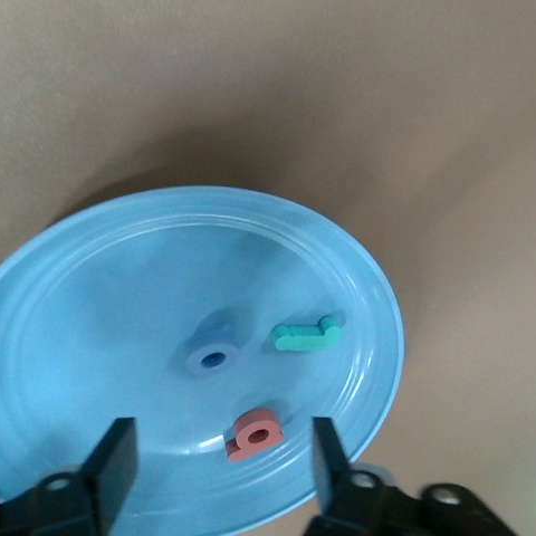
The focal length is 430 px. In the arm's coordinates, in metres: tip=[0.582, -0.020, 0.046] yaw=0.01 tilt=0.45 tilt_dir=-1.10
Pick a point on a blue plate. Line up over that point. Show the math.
Blue plate: pixel (140, 309)
Where the gripper would land: (208, 362)
Offset right in the picture ≈ -0.028 m
Offset up in the picture ≈ 0.032 m
Picture right, in the arm's axes = (cos(yaw), sin(yaw)) = (cos(0.01), sin(0.01)) = (1.000, 0.010)
Picture up, in the arm's axes = (-sin(yaw), cos(yaw)) = (-0.010, 1.000)
Move = offset right * picture right + offset up * picture up = -0.028 * (1.000, 0.010) + 0.032 * (-0.010, 1.000) = (-0.028, 0.032) m
New position = tip + move = (0.582, -0.020) + (-0.028, 0.032) = (0.554, 0.012) m
Length of the move = sqrt((-0.028)^2 + 0.032^2) = 0.043 m
Lined up before the move (within 0.02 m)? 0.043 >= 0.02, so no
